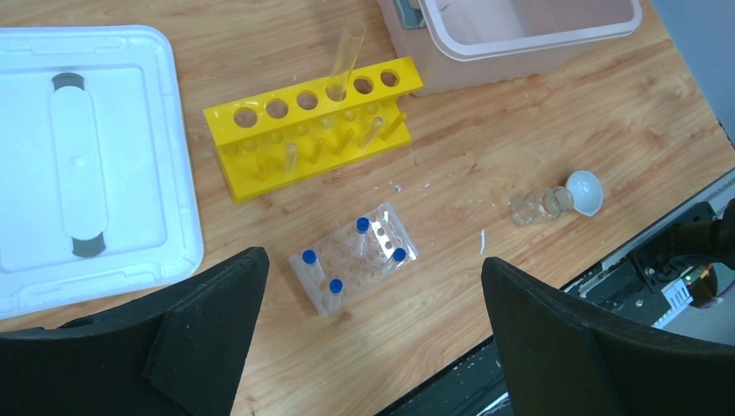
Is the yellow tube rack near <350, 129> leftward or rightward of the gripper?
left

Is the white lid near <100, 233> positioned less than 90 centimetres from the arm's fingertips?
yes

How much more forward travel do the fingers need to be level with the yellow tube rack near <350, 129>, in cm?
~26.9 centimetres

